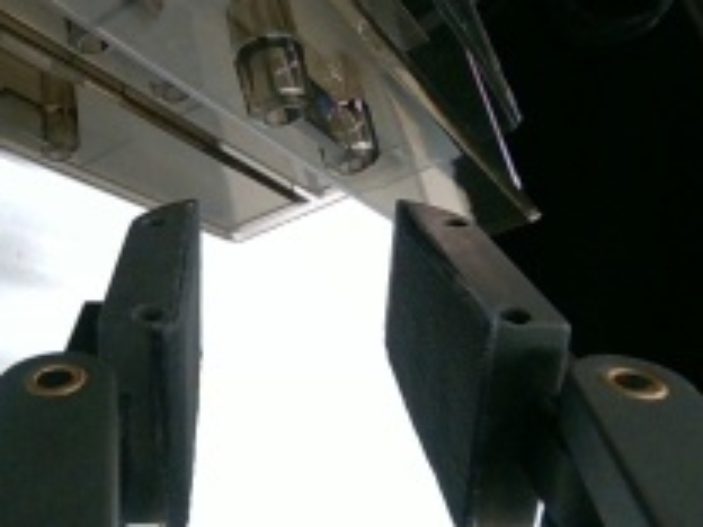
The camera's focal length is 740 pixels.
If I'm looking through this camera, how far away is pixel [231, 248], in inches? 10.5 inches.
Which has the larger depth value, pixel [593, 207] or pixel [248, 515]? Pixel [593, 207].
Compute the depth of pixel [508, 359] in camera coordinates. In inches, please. 3.1 inches.
